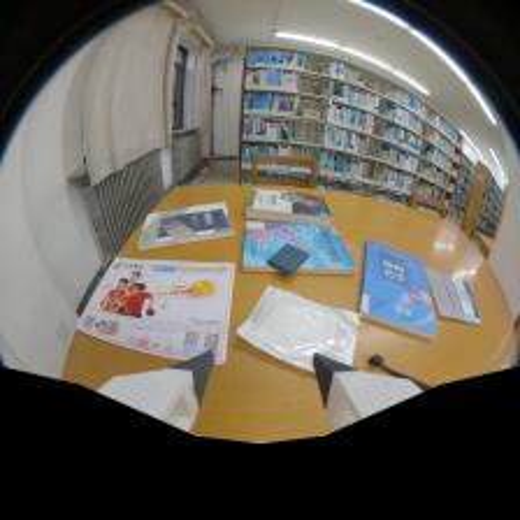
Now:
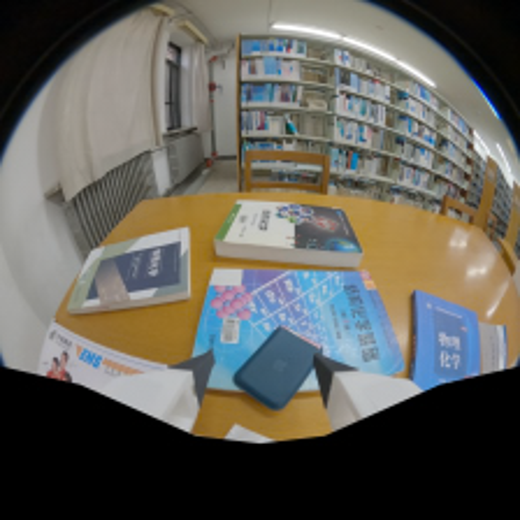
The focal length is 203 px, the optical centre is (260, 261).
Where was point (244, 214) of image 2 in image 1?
[261, 196]
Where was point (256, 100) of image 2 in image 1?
[257, 108]
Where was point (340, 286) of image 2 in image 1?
[318, 232]
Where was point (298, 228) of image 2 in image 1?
[294, 204]
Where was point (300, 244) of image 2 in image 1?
[296, 212]
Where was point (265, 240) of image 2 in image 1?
[275, 208]
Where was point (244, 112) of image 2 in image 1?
[246, 119]
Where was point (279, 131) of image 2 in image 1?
[276, 136]
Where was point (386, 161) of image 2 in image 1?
[372, 165]
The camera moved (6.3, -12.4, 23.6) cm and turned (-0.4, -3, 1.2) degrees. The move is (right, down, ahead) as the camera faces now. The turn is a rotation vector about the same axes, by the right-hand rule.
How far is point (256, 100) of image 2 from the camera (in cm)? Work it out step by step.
Match in image 1: (257, 108)
Lens distortion: too large to triangulate
Estimated depth ≈ 149.9 cm
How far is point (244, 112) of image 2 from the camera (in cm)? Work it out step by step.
Match in image 1: (246, 119)
Lens distortion: too large to triangulate
Estimated depth ≈ 159.8 cm
